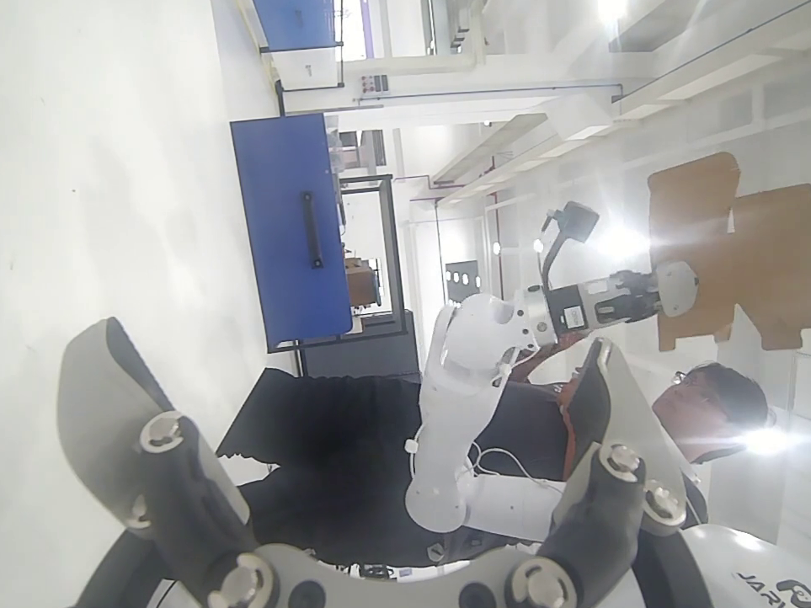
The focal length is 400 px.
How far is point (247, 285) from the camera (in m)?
0.607
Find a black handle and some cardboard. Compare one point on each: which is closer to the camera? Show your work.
Black handle: pixel (306, 194), depth ≈ 70.7 cm
Cardboard: pixel (763, 269), depth ≈ 38.5 cm
Compare the depths: 38.5 < 70.7
Closer: cardboard
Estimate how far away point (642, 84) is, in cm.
544.9
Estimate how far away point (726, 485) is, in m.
4.351
